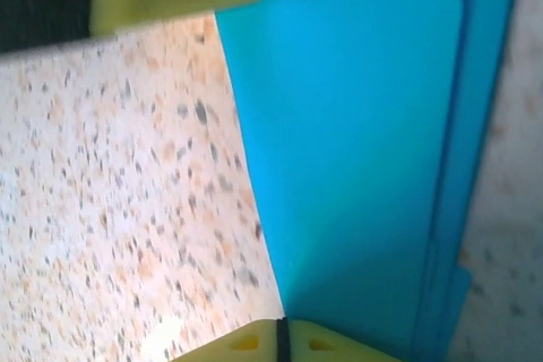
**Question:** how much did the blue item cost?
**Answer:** i can't tell its price from the photo.

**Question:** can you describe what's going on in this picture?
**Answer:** a flat blue sheet-like item, with what look like layered edges on its right side, is lying on a pale speckled surface. yellow-green gripper parts show at the top and bottom of the view, and the right side of the scene is more shaded than the left.

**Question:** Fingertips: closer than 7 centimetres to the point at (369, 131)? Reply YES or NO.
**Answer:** YES

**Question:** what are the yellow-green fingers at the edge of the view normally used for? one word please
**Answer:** gripping

